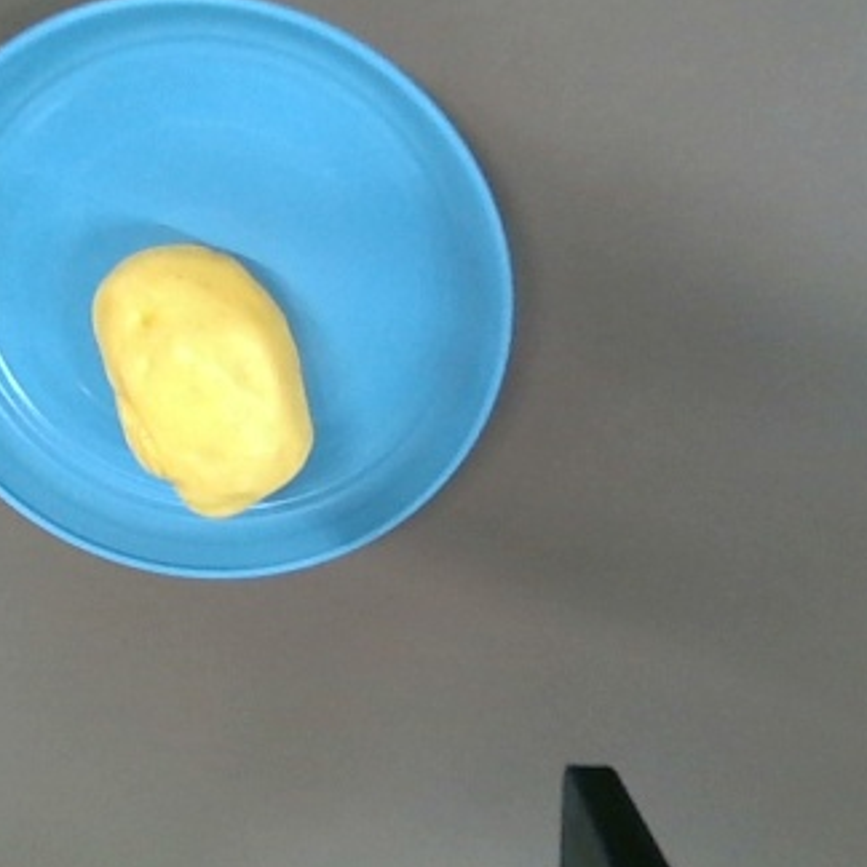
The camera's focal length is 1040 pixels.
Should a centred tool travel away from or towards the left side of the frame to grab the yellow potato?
towards

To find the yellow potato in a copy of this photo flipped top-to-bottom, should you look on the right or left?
left

